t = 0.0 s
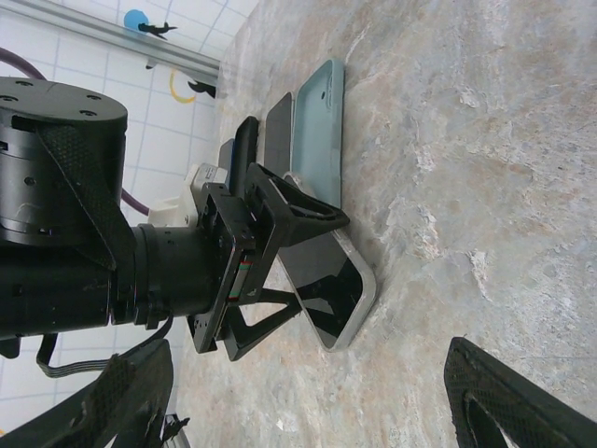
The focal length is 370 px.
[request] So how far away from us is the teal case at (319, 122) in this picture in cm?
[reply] 33.6
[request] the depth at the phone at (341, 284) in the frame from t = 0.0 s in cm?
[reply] 25.7
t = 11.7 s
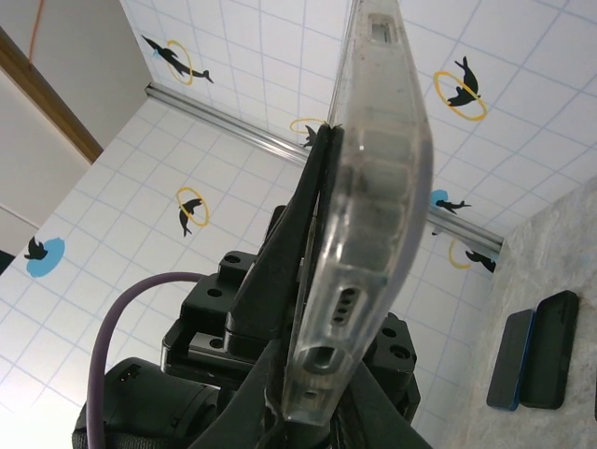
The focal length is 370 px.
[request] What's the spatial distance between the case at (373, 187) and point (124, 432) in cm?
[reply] 19.9
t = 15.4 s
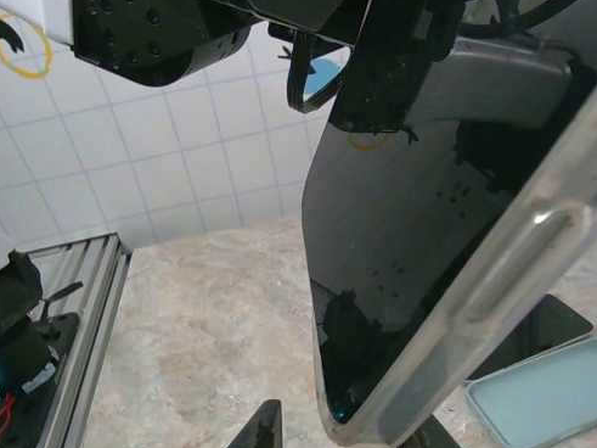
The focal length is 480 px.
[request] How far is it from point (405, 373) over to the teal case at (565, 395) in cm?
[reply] 39.5
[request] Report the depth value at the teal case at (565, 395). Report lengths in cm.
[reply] 37.8
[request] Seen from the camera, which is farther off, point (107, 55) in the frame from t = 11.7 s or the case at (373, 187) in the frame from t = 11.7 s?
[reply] point (107, 55) in the frame from t = 11.7 s
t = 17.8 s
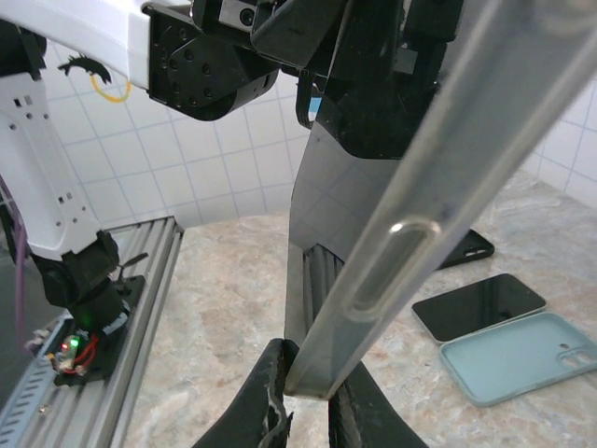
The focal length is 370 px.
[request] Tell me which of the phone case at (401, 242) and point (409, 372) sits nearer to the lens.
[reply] phone case at (401, 242)
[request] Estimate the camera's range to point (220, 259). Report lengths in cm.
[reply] 62.8
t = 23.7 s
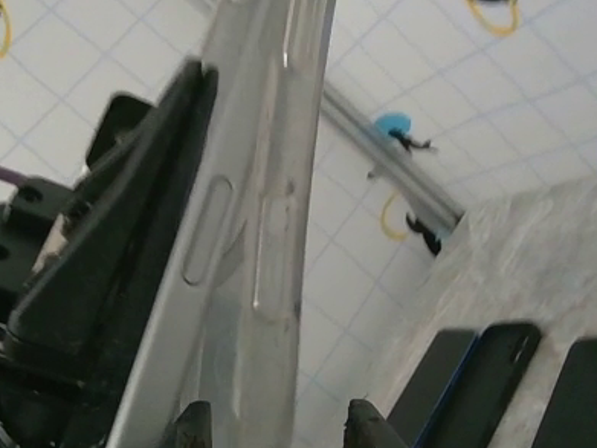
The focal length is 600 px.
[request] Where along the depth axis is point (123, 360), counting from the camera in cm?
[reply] 15.9
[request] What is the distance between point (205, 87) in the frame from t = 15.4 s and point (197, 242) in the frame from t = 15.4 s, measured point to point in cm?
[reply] 22.9
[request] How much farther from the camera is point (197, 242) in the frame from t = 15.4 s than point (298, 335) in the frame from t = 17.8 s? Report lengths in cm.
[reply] 65.2
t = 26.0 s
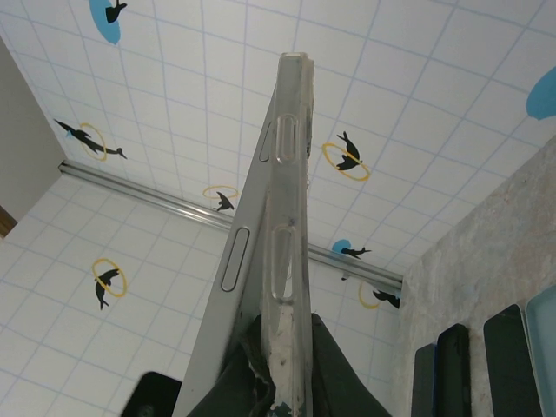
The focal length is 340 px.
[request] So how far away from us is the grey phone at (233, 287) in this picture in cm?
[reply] 8.7
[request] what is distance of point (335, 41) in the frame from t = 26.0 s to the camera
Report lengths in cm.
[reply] 45.5
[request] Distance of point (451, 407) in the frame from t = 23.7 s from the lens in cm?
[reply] 57.3
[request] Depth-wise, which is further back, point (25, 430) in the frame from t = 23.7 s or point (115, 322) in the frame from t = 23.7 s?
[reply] point (25, 430) in the frame from t = 23.7 s
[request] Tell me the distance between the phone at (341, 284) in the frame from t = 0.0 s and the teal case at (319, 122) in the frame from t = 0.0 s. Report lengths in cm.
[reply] 15.8
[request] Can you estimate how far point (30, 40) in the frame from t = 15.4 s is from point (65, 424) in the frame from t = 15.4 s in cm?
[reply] 49.3
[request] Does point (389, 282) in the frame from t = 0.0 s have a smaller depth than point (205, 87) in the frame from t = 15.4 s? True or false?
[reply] true
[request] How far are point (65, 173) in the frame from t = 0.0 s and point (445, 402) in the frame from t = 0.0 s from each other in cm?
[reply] 20.3
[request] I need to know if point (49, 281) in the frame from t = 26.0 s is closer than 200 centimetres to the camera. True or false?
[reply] true
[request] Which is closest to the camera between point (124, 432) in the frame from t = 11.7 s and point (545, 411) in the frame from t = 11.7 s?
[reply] point (124, 432) in the frame from t = 11.7 s
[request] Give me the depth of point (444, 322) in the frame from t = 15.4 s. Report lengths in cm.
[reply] 5.9
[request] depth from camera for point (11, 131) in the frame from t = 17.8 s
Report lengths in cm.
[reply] 34.3
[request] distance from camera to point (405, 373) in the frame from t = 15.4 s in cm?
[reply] 6.6
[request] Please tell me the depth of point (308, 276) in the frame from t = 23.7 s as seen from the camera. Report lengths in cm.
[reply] 84.9
